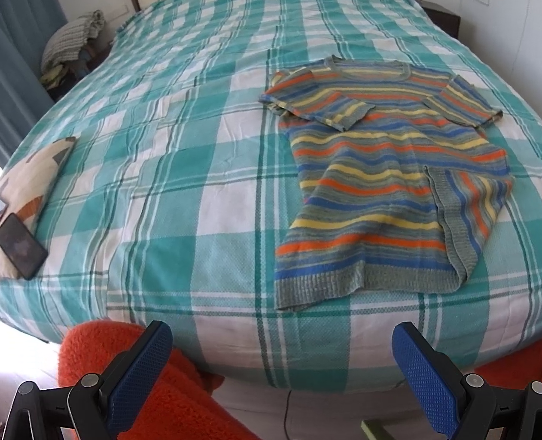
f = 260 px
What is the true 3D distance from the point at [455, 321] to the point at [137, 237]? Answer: About 41.7 cm
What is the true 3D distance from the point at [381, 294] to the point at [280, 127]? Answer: About 28.9 cm
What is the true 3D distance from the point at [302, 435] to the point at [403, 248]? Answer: About 58.0 cm
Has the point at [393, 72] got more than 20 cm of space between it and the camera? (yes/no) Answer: Yes
